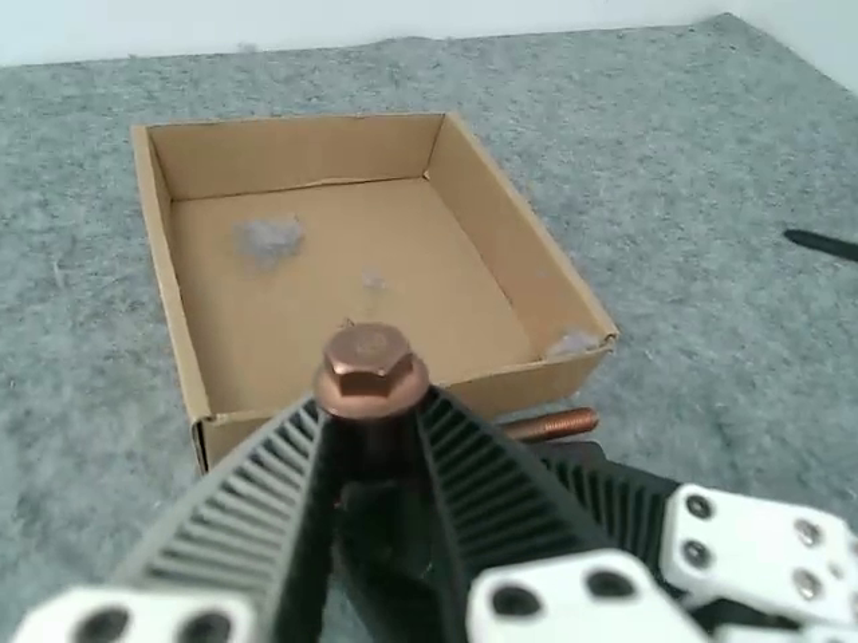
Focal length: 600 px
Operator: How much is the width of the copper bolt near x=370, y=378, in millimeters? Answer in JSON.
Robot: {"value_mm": 20}
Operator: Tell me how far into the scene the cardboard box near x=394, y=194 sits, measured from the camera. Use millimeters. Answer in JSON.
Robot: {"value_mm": 307}
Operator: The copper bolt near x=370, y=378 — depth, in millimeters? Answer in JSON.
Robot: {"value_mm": 102}
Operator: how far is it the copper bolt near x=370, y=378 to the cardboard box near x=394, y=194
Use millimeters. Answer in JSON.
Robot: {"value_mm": 218}
